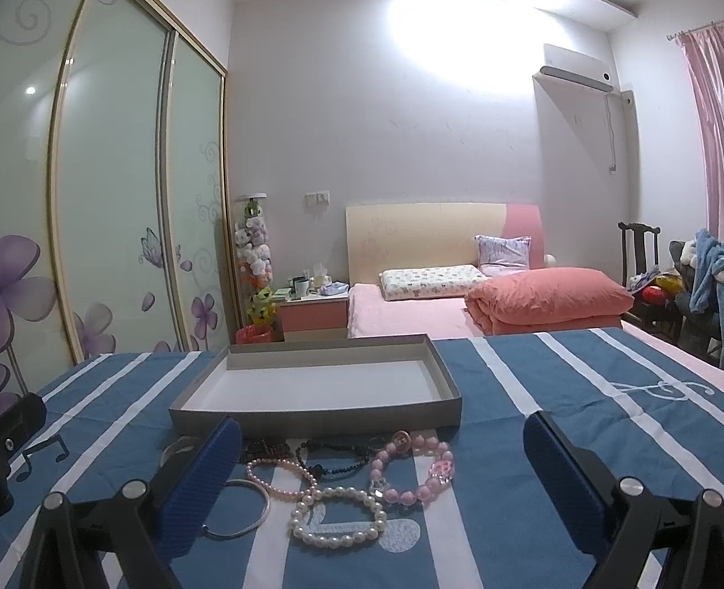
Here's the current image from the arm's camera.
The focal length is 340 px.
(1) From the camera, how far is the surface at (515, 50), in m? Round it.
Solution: 2.1 metres
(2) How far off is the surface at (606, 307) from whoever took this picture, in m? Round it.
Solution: 1.2 metres
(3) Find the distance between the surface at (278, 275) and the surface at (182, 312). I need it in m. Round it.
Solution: 0.9 metres
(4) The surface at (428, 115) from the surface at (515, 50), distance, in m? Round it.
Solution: 1.1 metres
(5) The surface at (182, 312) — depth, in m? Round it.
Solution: 1.7 metres
